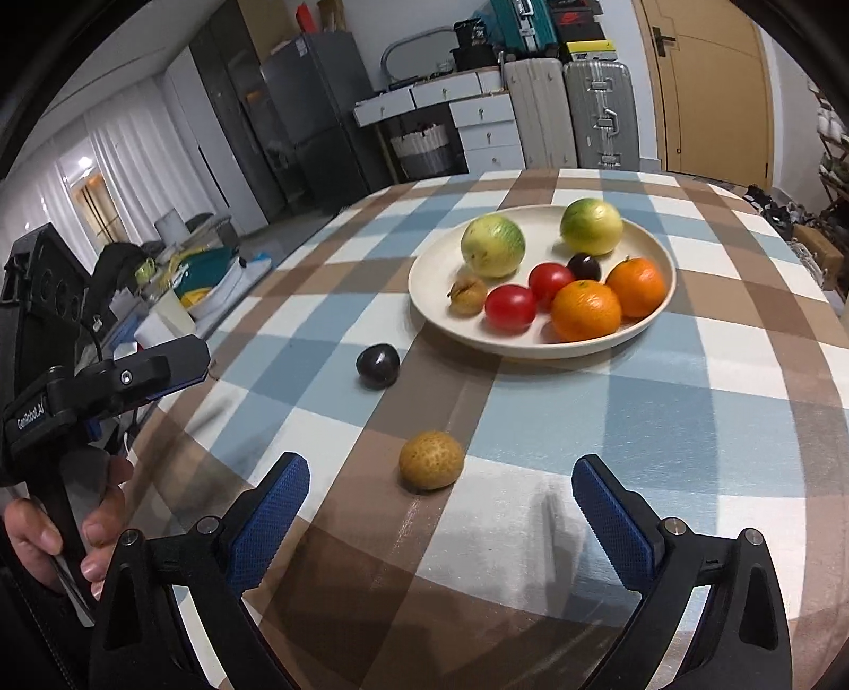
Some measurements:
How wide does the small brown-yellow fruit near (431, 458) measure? 2.9 centimeters
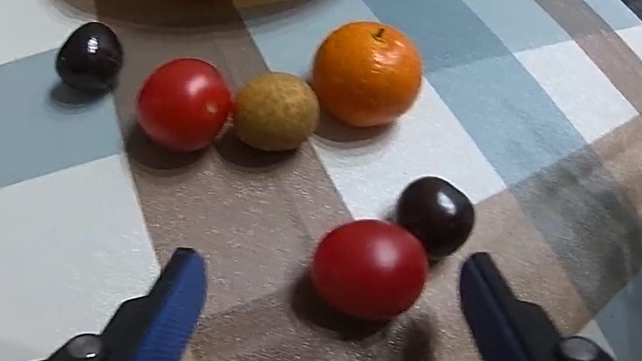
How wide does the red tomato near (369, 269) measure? 3.1 centimeters
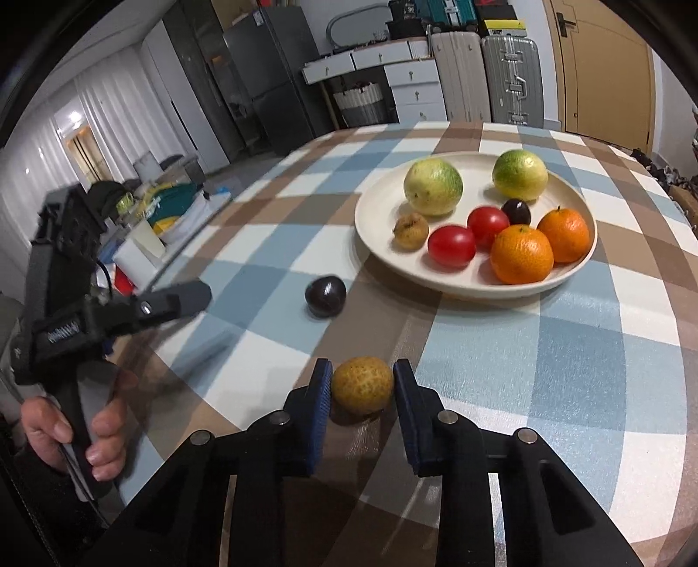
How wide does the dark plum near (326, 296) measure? 2.7 centimeters
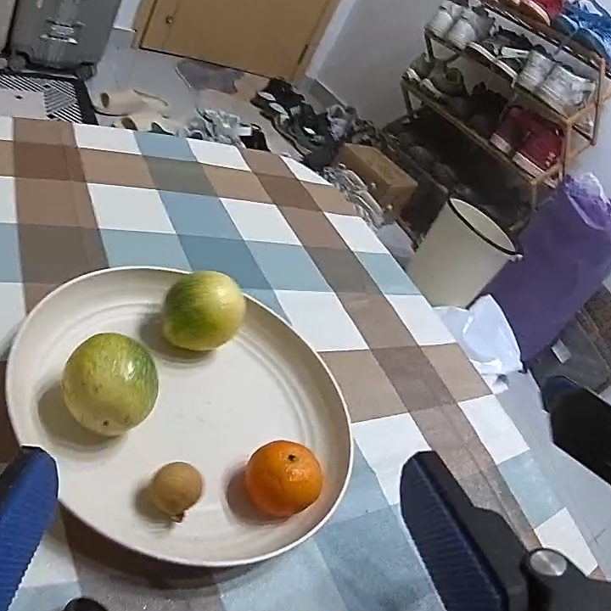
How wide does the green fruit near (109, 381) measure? 4.9 centimeters
